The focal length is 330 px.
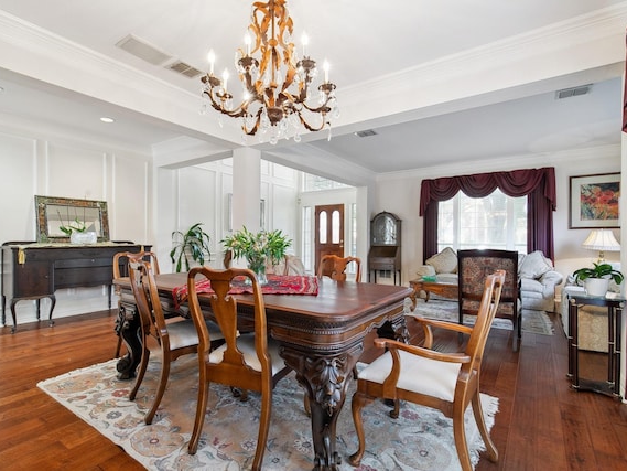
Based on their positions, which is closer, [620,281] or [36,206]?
[620,281]

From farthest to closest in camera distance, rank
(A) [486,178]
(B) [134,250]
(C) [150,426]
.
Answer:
1. (A) [486,178]
2. (B) [134,250]
3. (C) [150,426]

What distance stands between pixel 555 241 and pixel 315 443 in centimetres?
602

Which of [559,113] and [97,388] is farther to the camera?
[559,113]

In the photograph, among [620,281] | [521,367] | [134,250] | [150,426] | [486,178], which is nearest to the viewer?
[150,426]

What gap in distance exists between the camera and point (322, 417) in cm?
153

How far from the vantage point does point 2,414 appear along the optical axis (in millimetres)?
2061

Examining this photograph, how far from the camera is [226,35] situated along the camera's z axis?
2.48 m

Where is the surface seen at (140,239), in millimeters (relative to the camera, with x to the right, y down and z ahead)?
(-2911, 73, 5499)

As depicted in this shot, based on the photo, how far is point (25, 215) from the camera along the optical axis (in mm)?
4279

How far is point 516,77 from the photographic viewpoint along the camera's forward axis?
2532 mm

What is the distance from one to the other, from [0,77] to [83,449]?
2665 mm

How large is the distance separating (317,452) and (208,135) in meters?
3.37

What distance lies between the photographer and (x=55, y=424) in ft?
6.47

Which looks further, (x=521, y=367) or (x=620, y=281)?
(x=521, y=367)

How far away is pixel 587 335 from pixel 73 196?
651 centimetres

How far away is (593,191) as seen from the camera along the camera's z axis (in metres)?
5.50

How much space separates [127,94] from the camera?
297 centimetres

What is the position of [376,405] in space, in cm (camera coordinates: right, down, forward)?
(42, 114, 221)

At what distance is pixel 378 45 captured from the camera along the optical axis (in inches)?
102

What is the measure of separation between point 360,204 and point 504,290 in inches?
159

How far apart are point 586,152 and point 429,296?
11.6 feet

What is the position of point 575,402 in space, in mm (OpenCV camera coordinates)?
(1815, 1152, 2284)
